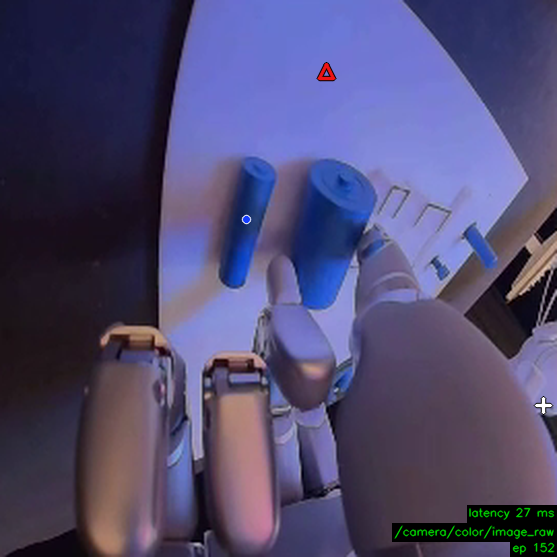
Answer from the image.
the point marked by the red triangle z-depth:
3.9 inches
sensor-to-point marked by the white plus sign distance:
9.7 inches
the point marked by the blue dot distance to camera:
4.5 inches
